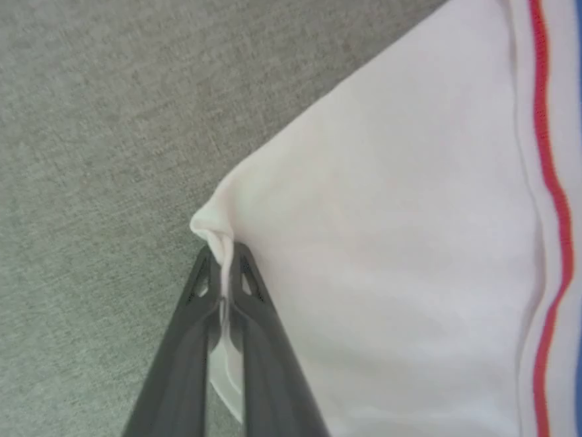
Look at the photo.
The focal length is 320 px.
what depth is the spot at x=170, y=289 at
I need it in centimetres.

The camera is 9.6 centimetres from the spot at x=170, y=289.

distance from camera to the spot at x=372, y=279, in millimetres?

Depth: 106 millimetres.

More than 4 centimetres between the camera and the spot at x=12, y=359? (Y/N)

Y

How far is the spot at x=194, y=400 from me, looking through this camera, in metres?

The camera is 0.056 metres from the spot at x=194, y=400.

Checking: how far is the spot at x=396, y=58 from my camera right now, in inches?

Roughly 4.0 inches.

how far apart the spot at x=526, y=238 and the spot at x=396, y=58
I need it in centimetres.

It comes to 7.0 centimetres.

